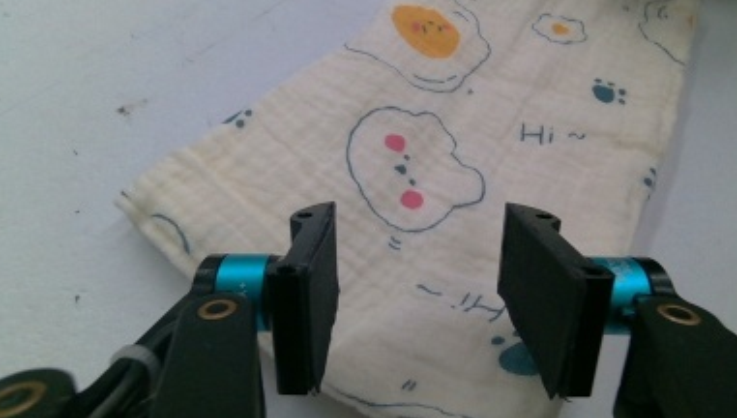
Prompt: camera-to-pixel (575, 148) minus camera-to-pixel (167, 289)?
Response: 1.6 in.

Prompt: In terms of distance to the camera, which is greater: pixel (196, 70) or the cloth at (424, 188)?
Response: Pixel (196, 70).

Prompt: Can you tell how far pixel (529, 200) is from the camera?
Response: 6.3 in.

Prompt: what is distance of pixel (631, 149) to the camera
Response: 7.0 in.

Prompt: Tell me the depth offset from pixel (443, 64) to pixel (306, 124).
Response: -1.3 in.

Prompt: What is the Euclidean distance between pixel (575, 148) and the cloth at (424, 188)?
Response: 2.8 in.

